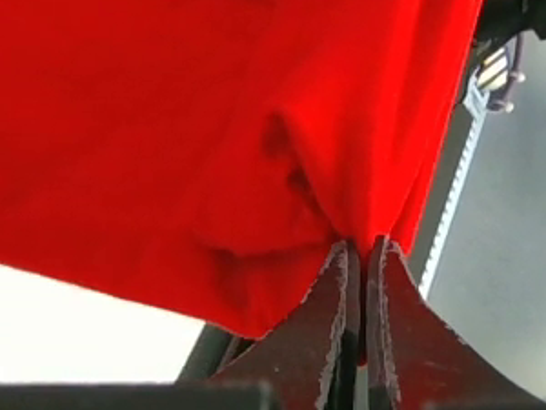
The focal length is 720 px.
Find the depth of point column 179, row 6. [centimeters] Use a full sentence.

Point column 179, row 6 has a depth from the camera of 30.8 centimeters.

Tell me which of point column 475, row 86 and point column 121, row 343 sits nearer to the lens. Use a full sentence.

Between point column 475, row 86 and point column 121, row 343, the one that comes first in depth is point column 121, row 343.

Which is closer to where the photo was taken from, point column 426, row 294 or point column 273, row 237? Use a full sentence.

For point column 426, row 294 versus point column 273, row 237, closer to the camera is point column 273, row 237.

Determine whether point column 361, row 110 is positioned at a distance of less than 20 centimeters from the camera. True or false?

True.

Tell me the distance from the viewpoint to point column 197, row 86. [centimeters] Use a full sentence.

The distance between the lens and point column 197, row 86 is 28.3 centimeters.

